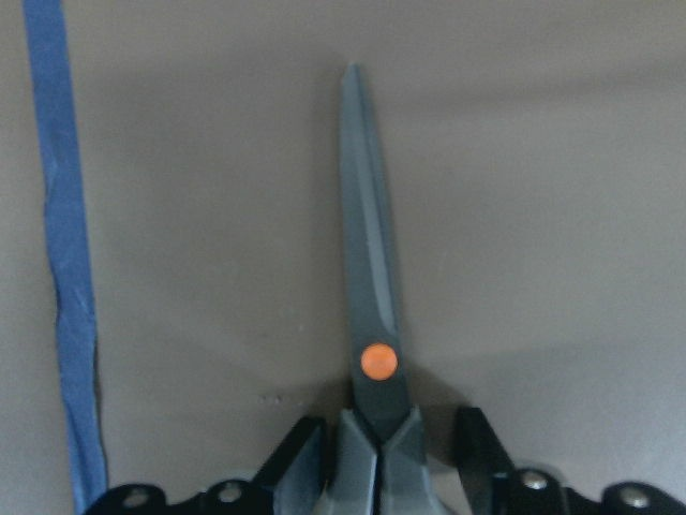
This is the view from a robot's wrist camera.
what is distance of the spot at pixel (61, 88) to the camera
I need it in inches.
About 5 inches.

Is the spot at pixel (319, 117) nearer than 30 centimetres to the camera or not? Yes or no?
Yes.

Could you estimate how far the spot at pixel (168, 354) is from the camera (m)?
About 0.14 metres.

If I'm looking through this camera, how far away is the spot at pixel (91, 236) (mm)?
About 135 millimetres.

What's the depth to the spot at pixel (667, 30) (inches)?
About 6 inches.

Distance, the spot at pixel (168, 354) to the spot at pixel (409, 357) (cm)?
About 7 centimetres.

